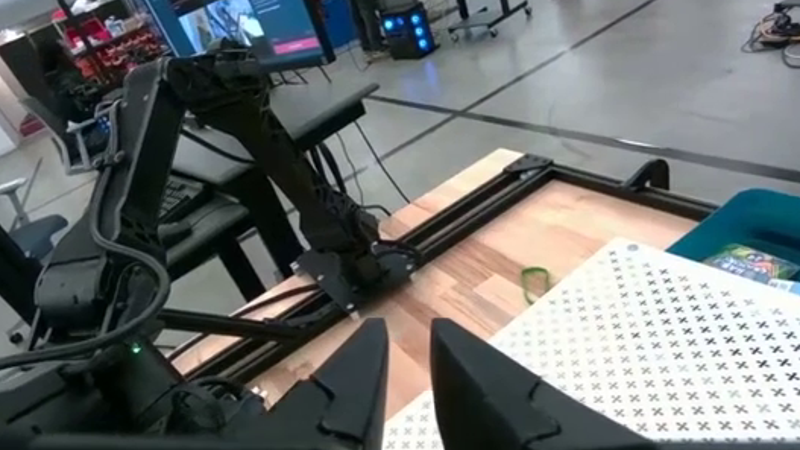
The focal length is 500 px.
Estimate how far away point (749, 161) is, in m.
2.128
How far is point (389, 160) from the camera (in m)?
3.391
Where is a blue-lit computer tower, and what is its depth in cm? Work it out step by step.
Position in the image: (407, 29)
Opposite edges: (386, 39), (428, 27)
Apparent span = √((428 - 386)² + (39 - 27)²) = 44 px
Physical span ≈ 47.8 cm
Depth = focal length × physical span / apparent span = 500 × 47.8 / 44 = 543.2 cm
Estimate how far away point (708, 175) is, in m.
2.151
